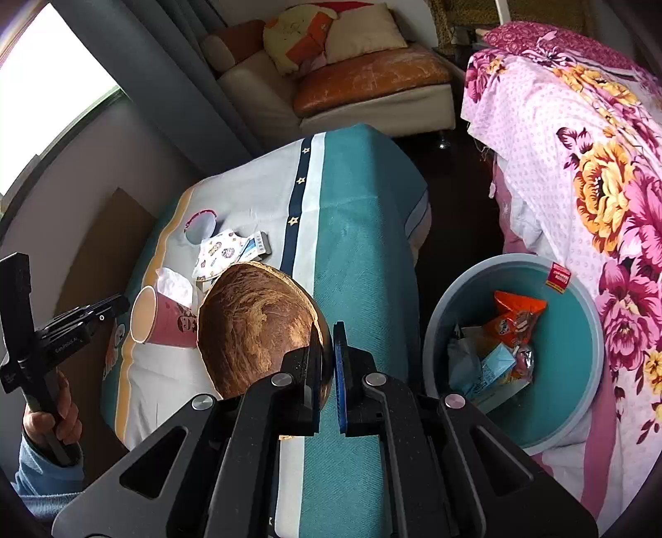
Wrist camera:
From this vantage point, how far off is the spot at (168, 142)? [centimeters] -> It's 69.9 cm away.
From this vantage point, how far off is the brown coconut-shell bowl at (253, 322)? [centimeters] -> It's 15.3 cm away.
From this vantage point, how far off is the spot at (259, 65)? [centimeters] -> It's 79.3 cm away.
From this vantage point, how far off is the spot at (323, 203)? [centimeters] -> It's 33.1 cm away.
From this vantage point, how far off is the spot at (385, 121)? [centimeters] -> It's 86.1 cm away.
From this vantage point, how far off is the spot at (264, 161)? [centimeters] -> It's 47.6 cm away.
